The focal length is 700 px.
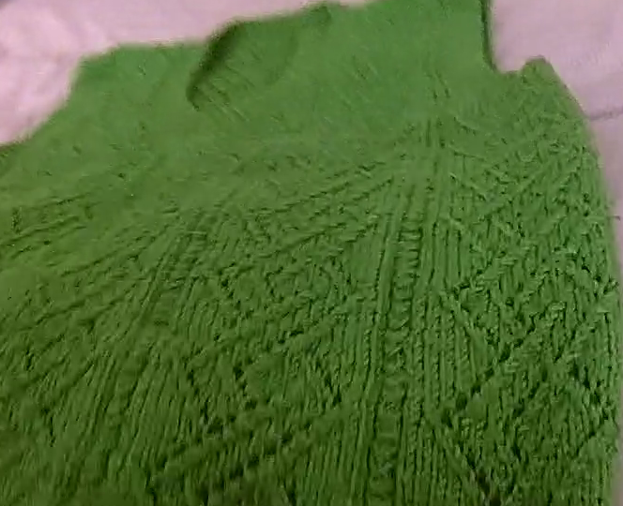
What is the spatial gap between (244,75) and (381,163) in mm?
221

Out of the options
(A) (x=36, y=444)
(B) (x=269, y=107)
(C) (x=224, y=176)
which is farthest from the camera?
(B) (x=269, y=107)

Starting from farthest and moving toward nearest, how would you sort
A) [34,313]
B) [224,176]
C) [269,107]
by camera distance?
[269,107] → [224,176] → [34,313]

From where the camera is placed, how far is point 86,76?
529mm

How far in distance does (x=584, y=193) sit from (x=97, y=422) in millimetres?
163

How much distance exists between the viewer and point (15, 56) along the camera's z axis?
0.665m

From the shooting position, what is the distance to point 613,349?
160 millimetres

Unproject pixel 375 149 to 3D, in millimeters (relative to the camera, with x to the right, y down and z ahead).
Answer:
(26, -43, 289)

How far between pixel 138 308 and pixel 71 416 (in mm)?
43

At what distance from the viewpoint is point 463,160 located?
259 millimetres

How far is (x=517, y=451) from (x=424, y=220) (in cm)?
9.6

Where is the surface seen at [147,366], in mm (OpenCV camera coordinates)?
(-45, 30, 187)

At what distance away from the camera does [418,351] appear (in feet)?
0.570

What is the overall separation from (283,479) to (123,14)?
651 mm

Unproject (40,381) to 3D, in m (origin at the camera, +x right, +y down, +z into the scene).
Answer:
(-0.079, 0.034, 0.192)

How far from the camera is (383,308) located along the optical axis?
0.189m

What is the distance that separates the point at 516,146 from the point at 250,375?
0.144m

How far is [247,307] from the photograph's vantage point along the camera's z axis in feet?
0.655

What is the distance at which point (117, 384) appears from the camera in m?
0.183

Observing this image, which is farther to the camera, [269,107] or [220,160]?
[269,107]

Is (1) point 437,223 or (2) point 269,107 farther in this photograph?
(2) point 269,107

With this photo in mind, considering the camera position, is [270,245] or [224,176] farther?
[224,176]

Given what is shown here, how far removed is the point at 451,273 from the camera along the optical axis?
197 millimetres
